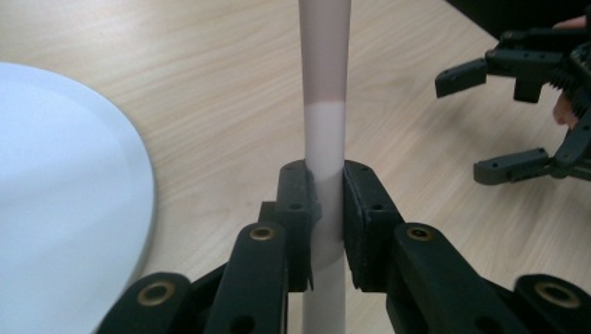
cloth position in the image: no cloth in view
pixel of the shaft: x=324, y=105
